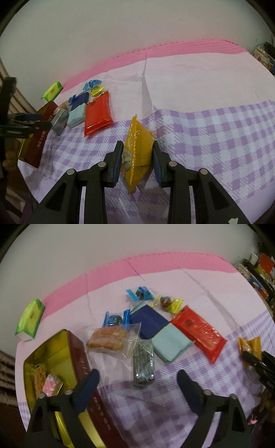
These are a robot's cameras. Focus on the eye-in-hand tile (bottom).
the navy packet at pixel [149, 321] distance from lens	20 centimetres.
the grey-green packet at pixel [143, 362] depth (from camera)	15 centimetres.
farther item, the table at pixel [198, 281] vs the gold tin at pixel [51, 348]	The table.
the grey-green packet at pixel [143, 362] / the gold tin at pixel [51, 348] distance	20 centimetres.
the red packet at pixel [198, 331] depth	17 centimetres.
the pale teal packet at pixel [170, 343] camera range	18 centimetres.
